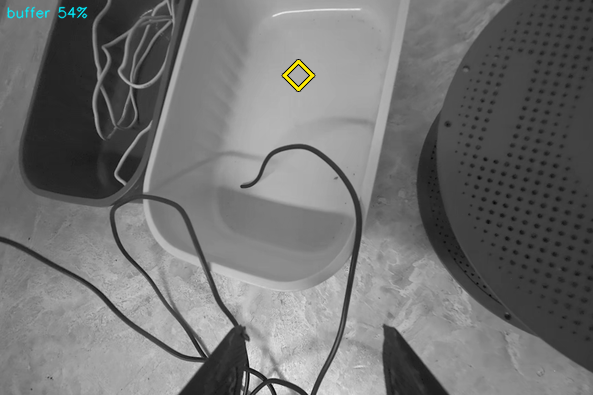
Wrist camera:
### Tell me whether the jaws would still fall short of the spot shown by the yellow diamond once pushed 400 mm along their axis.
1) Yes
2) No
2

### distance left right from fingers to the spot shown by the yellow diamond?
Left: 10 mm

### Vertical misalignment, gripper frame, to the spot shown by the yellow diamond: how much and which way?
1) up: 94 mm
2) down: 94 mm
1

